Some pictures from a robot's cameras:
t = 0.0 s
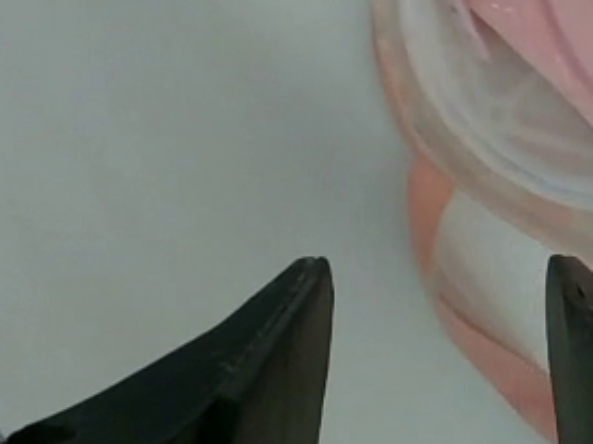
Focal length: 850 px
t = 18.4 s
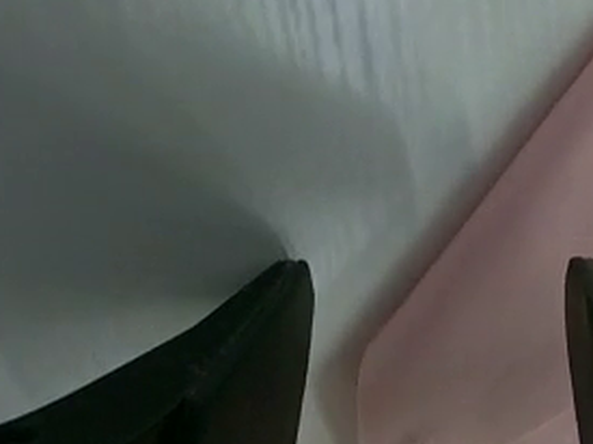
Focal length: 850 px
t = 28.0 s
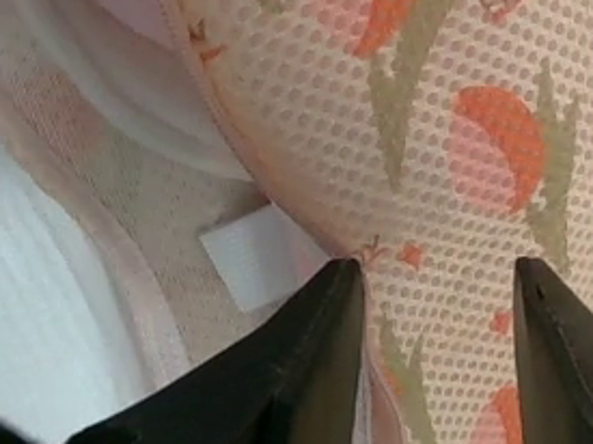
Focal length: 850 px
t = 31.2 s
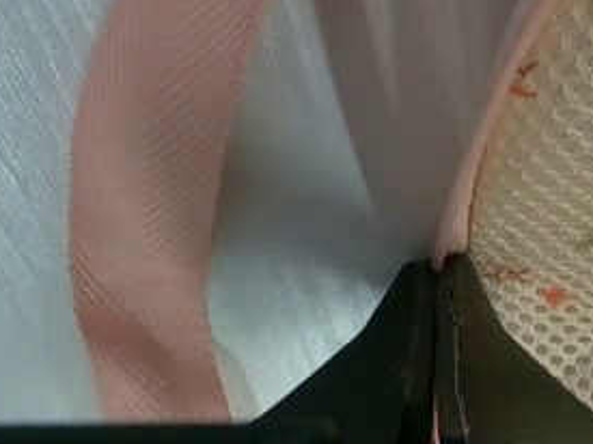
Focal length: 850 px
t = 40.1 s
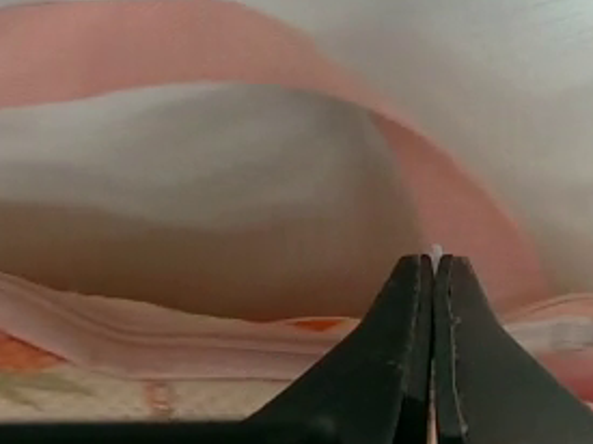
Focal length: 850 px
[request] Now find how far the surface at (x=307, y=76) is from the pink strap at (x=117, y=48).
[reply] 0.039 m
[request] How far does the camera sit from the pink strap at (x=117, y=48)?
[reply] 0.178 m
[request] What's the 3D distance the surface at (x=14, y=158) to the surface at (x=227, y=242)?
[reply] 0.053 m
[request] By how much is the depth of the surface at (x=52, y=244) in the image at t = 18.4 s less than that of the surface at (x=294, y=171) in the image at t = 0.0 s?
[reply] 0.228 m
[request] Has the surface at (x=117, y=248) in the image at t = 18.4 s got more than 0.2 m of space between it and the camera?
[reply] Nope
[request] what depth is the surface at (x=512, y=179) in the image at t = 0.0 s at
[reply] 0.308 m
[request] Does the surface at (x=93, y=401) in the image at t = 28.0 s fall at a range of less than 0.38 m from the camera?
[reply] Yep
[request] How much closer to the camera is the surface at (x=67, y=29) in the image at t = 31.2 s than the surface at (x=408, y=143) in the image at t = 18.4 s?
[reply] 0.040 m
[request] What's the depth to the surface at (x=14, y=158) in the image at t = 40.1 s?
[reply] 0.207 m
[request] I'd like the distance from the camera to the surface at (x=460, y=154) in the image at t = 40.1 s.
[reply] 0.184 m
